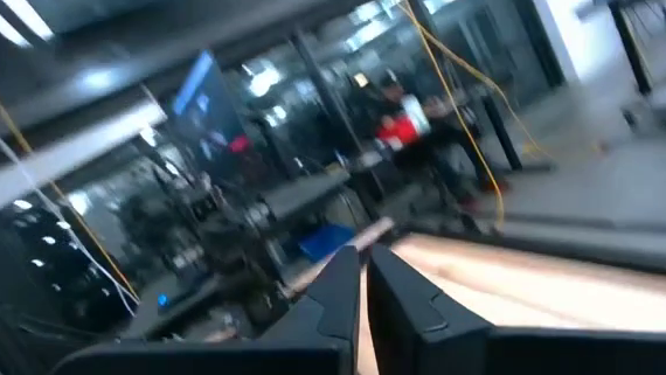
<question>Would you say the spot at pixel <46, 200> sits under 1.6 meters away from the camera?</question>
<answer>No</answer>
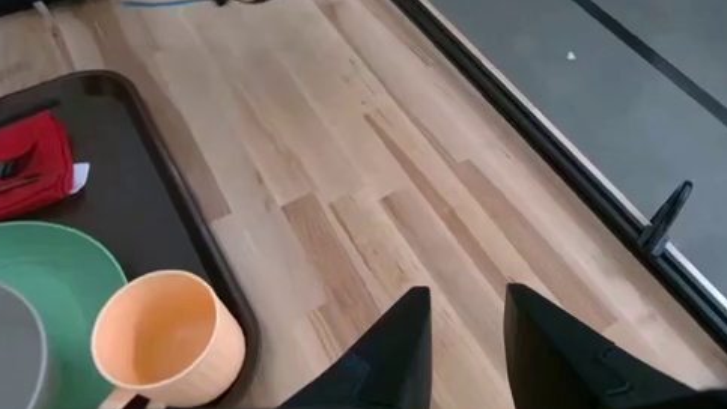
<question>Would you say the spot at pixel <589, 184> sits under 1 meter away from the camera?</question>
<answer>Yes</answer>
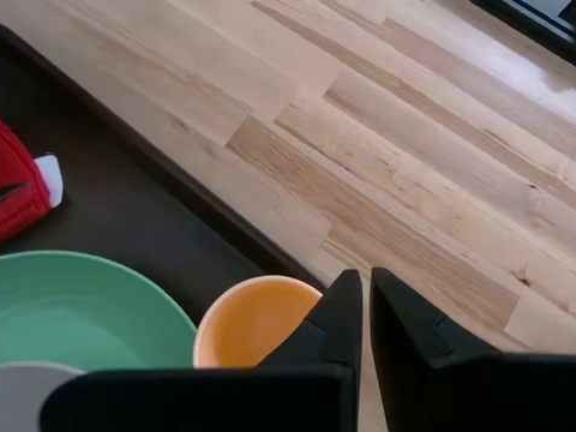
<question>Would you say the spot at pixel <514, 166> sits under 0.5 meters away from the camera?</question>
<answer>Yes</answer>
